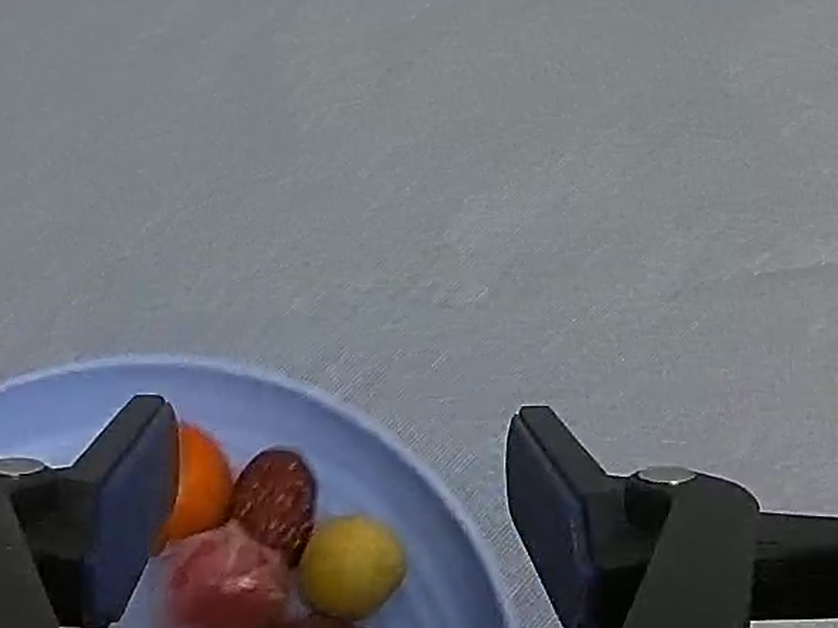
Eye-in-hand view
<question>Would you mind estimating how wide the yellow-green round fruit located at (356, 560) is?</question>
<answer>24 millimeters</answer>
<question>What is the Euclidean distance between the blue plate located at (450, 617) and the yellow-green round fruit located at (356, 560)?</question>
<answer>27 millimeters</answer>
